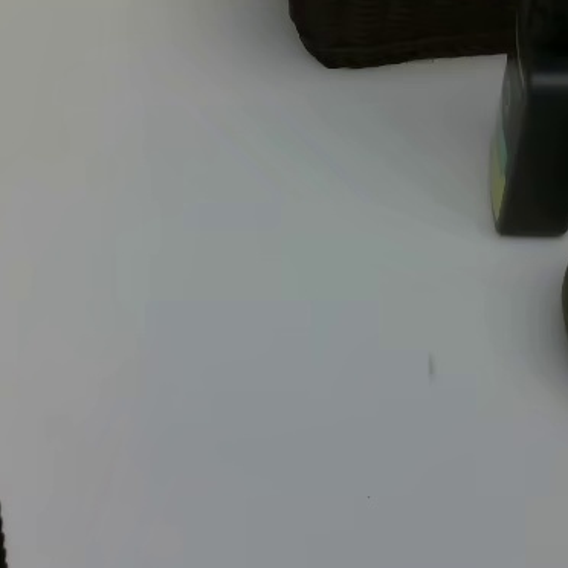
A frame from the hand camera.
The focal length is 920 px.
the bottle near x=551, y=124 forward separation from the gripper tips along the gripper's pointing direction:
273 mm
the bottle near x=551, y=124 offset from gripper (L/R):
right by 106 mm
